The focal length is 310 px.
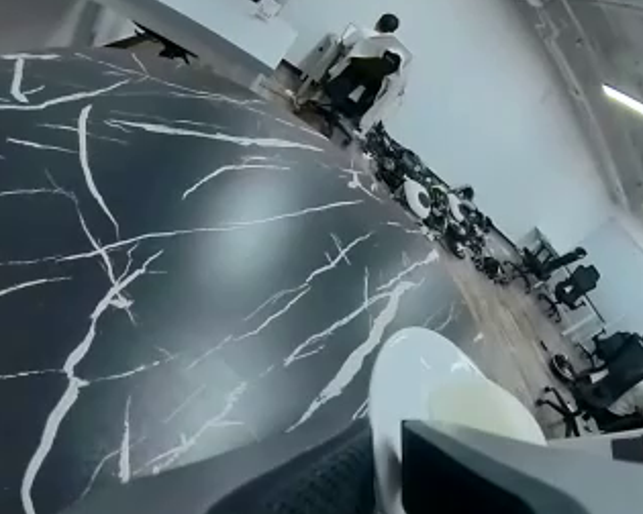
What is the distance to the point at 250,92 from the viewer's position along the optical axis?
0.570 meters

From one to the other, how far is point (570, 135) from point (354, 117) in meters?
4.224

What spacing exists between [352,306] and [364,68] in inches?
102.36

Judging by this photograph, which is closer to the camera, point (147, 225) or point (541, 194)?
point (147, 225)

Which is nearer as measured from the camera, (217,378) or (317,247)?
(217,378)

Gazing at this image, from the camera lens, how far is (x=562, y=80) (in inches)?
137.75

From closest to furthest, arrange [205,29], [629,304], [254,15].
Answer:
[205,29]
[254,15]
[629,304]

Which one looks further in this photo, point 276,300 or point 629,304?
point 629,304

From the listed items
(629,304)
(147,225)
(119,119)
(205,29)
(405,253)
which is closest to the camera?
(147,225)

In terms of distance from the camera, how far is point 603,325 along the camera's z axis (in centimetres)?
395.8

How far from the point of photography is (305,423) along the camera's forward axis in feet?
0.690

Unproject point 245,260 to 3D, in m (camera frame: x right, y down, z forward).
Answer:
(-0.070, 0.003, 0.289)

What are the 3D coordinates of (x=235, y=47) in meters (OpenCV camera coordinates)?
(-0.201, -0.453, 0.612)

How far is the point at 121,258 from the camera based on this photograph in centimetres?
21.6

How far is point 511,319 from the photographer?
120.89 inches

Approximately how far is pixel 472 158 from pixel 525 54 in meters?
1.791

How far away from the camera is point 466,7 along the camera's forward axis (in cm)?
307.9

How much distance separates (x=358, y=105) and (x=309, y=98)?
0.666m

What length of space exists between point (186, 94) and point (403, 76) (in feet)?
8.264

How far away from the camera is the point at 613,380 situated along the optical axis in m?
1.502

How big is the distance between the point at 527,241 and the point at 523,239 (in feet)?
0.317

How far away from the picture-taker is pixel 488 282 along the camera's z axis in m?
3.326

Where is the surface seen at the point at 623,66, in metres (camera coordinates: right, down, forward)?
(4.049, -2.846, 2.655)
